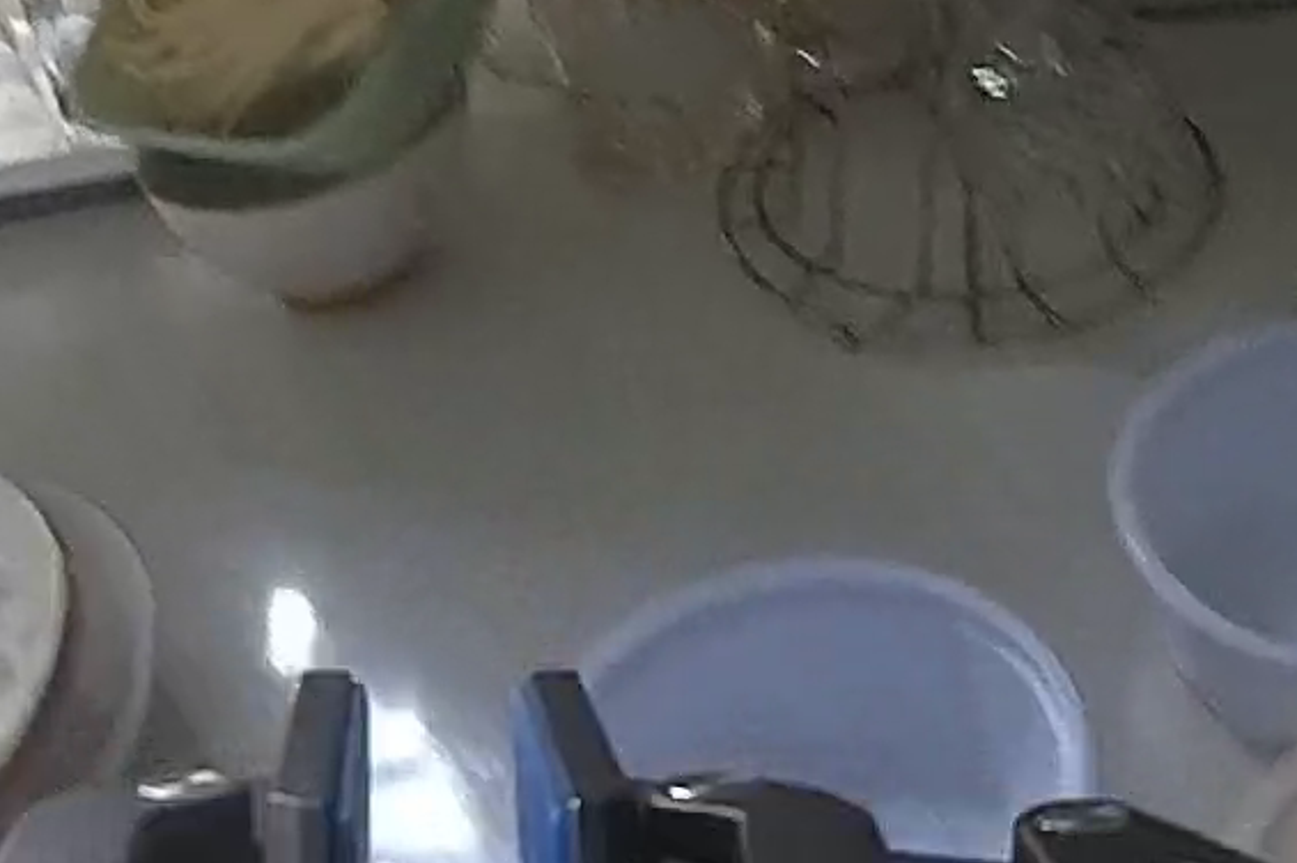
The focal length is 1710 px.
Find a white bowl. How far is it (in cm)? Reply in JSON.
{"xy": [285, 237], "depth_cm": 54.9}
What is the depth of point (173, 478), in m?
0.542
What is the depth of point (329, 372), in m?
0.567
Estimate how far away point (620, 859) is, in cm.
9.8
